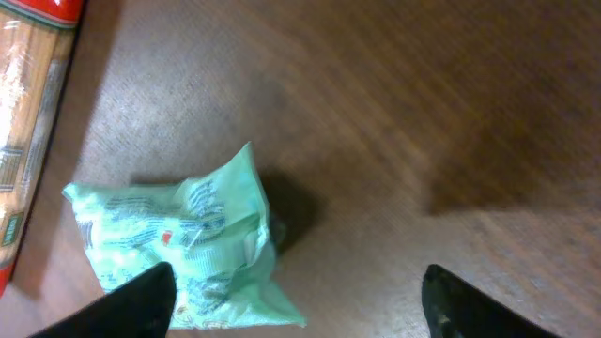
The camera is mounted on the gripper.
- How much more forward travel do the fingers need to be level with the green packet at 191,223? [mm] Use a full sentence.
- The gripper's remaining advance to be level with the green packet at 191,223 is 21 mm.
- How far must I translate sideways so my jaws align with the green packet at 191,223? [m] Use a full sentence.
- Compared with the fingertips, the green packet at 191,223 sits off to the side by 0.039 m left.
